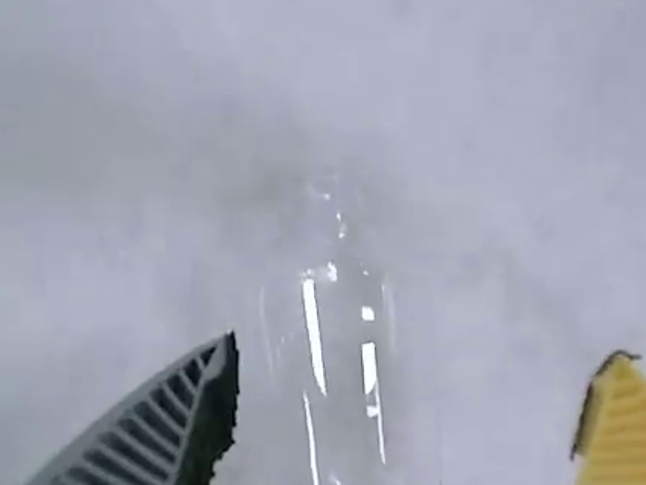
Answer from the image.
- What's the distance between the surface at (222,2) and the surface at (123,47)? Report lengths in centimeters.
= 2.4
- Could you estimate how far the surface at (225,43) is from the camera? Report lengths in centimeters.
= 15.2
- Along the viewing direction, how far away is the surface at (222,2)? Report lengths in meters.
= 0.150
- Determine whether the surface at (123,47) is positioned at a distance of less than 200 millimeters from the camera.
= yes
